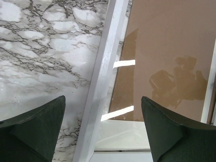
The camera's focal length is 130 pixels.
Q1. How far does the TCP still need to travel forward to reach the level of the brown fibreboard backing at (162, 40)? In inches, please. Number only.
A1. 5.2

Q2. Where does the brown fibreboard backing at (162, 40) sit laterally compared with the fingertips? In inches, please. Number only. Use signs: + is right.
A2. +4.1

